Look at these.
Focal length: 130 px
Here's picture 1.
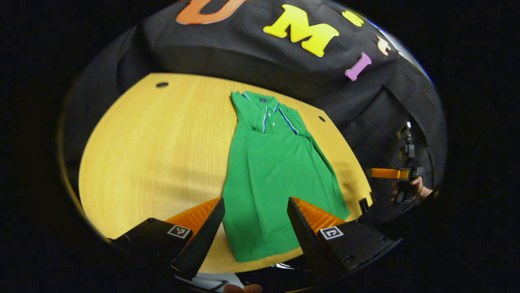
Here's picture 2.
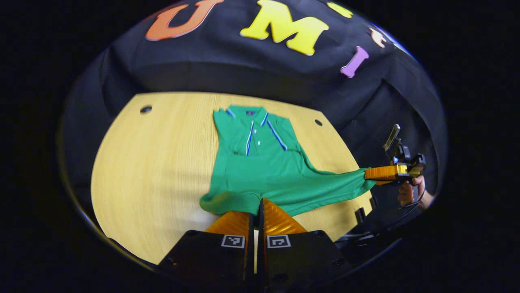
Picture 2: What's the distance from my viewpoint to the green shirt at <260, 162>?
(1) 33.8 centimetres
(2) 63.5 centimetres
(1) 33.8 centimetres
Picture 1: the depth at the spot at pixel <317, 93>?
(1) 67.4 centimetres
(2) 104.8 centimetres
(1) 67.4 centimetres
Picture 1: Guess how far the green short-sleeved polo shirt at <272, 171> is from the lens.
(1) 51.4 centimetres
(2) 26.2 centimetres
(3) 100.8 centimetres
(2) 26.2 centimetres
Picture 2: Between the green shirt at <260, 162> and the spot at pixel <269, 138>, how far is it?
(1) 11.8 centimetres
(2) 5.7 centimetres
(1) 11.8 centimetres
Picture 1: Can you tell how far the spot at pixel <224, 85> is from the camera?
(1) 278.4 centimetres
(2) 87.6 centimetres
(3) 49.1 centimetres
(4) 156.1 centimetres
(3) 49.1 centimetres
